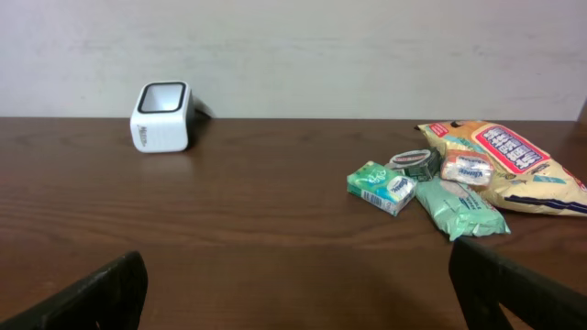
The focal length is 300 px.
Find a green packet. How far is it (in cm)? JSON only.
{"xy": [376, 182], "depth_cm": 37.5}
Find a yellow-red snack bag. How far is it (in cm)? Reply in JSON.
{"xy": [535, 187], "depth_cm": 32.7}
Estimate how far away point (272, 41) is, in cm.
52.2
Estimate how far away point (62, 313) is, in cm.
6.3
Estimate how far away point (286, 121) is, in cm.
60.1
